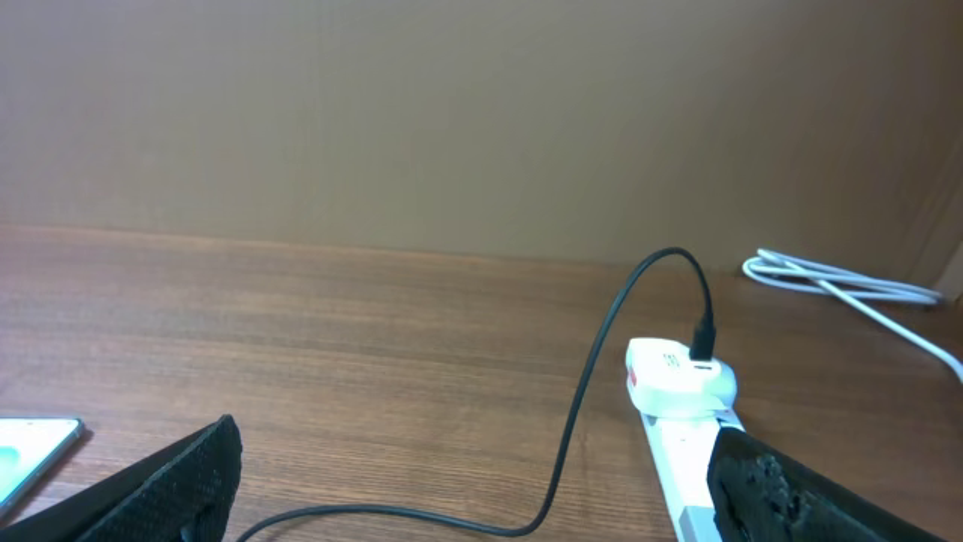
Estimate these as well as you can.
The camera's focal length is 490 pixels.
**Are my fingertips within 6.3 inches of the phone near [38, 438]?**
No

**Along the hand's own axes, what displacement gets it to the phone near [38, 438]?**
Left by 11.3 inches / down by 6.3 inches / forward by 6.6 inches

